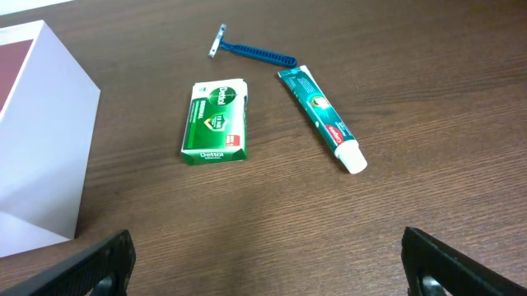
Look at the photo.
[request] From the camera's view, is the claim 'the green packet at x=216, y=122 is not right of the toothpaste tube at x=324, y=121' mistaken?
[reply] no
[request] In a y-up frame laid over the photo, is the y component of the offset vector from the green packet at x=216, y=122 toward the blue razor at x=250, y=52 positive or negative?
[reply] positive
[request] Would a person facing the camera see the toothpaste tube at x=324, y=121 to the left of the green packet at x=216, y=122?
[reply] yes
